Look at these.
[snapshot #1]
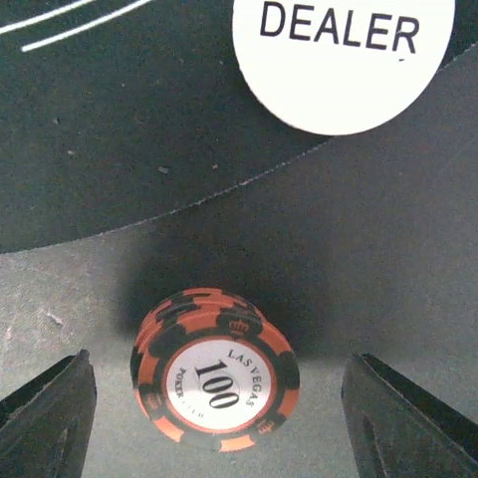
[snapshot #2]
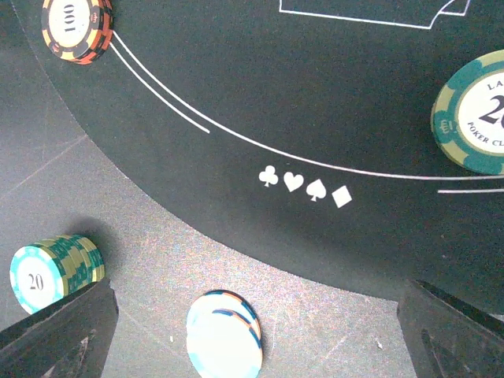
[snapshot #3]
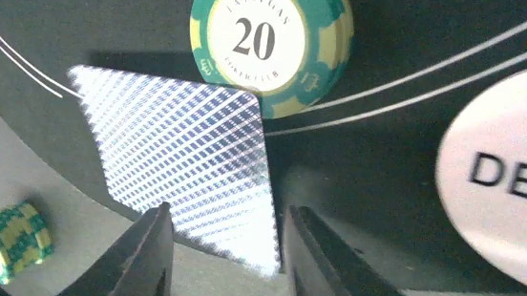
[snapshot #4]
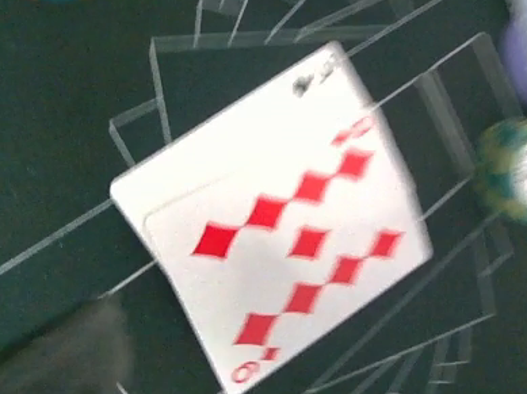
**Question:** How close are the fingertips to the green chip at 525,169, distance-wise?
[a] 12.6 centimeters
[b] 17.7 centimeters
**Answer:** [a] 12.6 centimeters

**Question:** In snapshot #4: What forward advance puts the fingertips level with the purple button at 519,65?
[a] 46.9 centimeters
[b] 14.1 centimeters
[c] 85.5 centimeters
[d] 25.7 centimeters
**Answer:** [b] 14.1 centimeters

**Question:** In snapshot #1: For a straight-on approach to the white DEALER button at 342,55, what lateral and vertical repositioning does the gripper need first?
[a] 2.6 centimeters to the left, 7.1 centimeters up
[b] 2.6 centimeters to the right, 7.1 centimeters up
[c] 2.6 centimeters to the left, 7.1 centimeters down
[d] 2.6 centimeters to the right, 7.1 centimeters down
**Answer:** [b] 2.6 centimeters to the right, 7.1 centimeters up

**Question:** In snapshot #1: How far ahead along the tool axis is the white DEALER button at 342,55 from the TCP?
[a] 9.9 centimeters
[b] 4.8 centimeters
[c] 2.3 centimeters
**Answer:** [c] 2.3 centimeters

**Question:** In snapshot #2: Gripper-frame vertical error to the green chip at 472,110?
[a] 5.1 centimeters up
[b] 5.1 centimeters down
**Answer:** [a] 5.1 centimeters up

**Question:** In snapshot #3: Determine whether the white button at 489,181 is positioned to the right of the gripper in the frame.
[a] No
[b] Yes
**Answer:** [b] Yes

